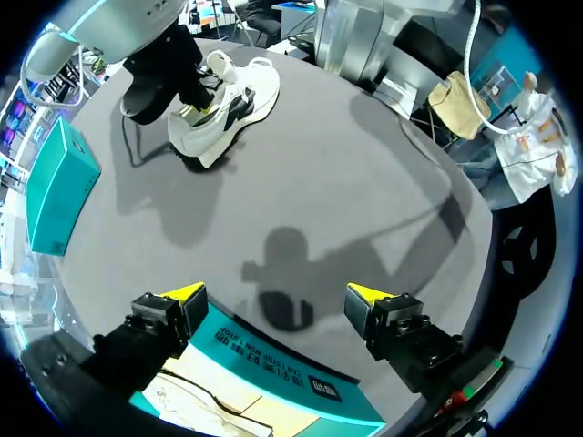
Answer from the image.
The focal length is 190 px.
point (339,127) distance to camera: 0.374 meters
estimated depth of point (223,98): 0.263 meters
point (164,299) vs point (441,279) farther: point (441,279)
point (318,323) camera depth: 0.288 meters
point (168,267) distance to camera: 0.293 meters
